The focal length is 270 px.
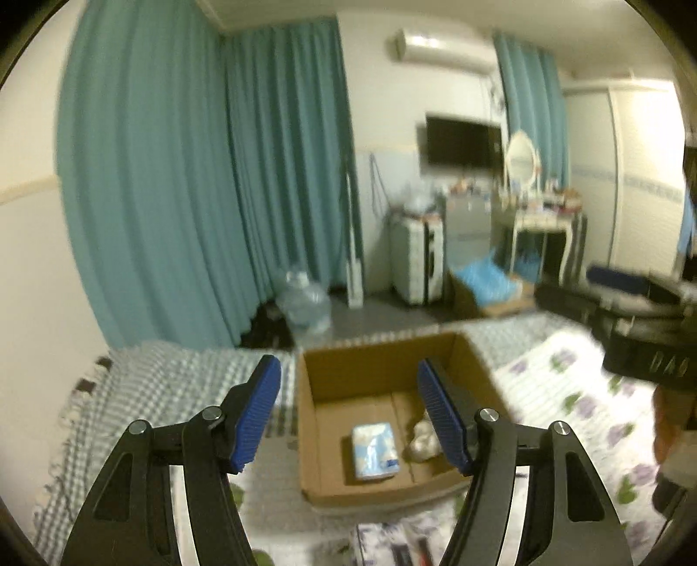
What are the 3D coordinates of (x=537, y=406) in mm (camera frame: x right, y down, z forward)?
(298, 176, 308)

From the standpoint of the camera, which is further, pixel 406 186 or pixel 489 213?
pixel 406 186

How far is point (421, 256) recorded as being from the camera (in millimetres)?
1737

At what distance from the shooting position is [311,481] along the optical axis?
0.204m

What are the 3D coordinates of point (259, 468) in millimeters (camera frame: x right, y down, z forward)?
(-109, 226, 281)

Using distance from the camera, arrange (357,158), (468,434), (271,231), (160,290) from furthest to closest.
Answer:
1. (271,231)
2. (357,158)
3. (160,290)
4. (468,434)

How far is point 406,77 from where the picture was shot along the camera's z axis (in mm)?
1568

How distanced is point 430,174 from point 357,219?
689 millimetres

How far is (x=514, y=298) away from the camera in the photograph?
1438 mm

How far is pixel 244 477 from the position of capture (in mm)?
266

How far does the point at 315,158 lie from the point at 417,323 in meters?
1.434

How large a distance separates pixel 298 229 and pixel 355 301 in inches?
28.31

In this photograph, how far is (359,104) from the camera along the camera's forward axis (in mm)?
1671

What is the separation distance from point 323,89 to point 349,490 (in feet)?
7.347

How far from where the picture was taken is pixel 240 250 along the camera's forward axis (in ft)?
6.051

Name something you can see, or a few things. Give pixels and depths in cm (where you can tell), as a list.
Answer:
- crumpled cream lace cloth (421, 440)
- blue flowered tissue pack (376, 451): 28.6 cm
- open cardboard box (384, 366): 36.2 cm

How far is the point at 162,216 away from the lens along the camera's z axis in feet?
2.921

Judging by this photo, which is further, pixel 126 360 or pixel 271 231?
pixel 271 231
